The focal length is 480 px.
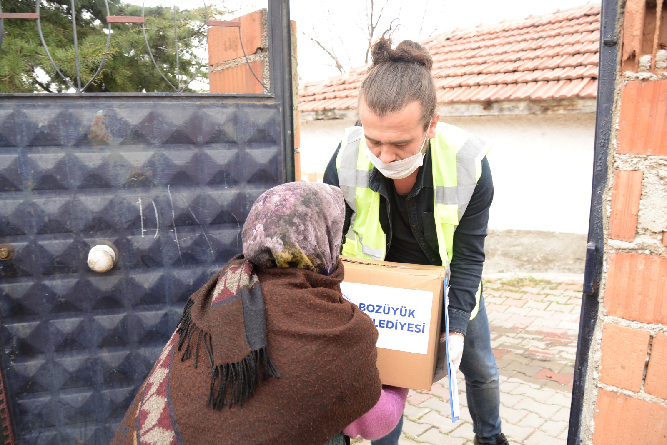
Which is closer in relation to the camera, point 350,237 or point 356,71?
point 350,237

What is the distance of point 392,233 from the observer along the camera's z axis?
213 centimetres

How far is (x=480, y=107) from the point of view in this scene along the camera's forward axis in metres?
6.42

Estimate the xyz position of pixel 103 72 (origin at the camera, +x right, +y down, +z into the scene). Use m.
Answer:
(-1.16, -0.75, 2.42)

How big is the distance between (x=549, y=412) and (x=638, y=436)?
75.0 inches

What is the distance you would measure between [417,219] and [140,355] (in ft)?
5.35

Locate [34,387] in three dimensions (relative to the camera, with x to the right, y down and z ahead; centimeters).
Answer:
(-150, 83, 243)

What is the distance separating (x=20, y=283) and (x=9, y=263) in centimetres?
11

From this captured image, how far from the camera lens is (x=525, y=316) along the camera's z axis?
511 centimetres

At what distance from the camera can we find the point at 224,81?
260cm

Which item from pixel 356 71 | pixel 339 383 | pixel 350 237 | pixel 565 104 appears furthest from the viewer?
pixel 356 71

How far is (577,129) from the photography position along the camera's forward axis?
5969mm

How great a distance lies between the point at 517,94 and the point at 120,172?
17.2 feet

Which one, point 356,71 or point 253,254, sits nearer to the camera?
point 253,254

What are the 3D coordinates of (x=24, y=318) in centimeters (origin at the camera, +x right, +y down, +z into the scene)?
(-151, 47, 236)

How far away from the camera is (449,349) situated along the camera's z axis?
5.97ft

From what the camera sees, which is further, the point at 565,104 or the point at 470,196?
the point at 565,104

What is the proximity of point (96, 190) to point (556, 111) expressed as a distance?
5.39 metres

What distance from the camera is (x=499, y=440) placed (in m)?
2.40

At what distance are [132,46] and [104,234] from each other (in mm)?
966

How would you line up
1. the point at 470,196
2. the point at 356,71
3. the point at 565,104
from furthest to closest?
the point at 356,71, the point at 565,104, the point at 470,196

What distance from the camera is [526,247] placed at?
253 inches

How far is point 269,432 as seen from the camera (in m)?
1.26
